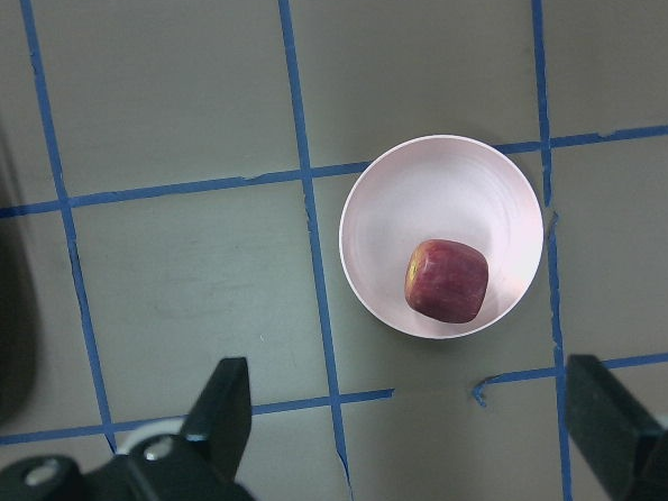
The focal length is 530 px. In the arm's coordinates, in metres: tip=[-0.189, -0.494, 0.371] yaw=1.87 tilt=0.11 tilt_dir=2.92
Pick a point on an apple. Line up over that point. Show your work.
Apple: pixel (448, 280)
Spot straight below the gripper: (369, 240)
Gap right in the picture: about 0.065 m
Gap up in the picture: about -0.029 m
Picture right, in the arm's axes = (cos(yaw), sin(yaw)) = (cos(1.87), sin(1.87)) = (-0.295, 0.956)
Picture up, in the arm's axes = (-sin(yaw), cos(yaw)) = (-0.956, -0.295)
Move = gap right * picture right + gap up * picture up = 0.065 * (-0.295, 0.956) + (-0.029) * (-0.956, -0.295) = (0.009, 0.071) m
New position = tip + move = (-0.189, -0.494) + (0.009, 0.071) = (-0.180, -0.423) m
Distance to move = sqrt(0.009^2 + 0.071^2) = 0.072 m
Lined up already (within 0.02 m)? 0.072 >= 0.02, so no
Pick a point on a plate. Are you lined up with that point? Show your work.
Plate: pixel (450, 188)
Spot straight below the gripper: (369, 240)
Gap right in the picture: about 0.081 m
Gap up in the picture: about 0.049 m
Picture right, in the arm's axes = (cos(yaw), sin(yaw)) = (cos(1.87), sin(1.87)) = (-0.295, 0.956)
Picture up, in the arm's axes = (-sin(yaw), cos(yaw)) = (-0.956, -0.295)
Move = gap right * picture right + gap up * picture up = 0.081 * (-0.295, 0.956) + 0.049 * (-0.956, -0.295) = (-0.071, 0.063) m
New position = tip + move = (-0.189, -0.494) + (-0.071, 0.063) = (-0.260, -0.431) m
Distance to move = sqrt((-0.071)^2 + 0.063^2) = 0.095 m
Lined up (within 0.02 m)? 0.095 >= 0.02, so no
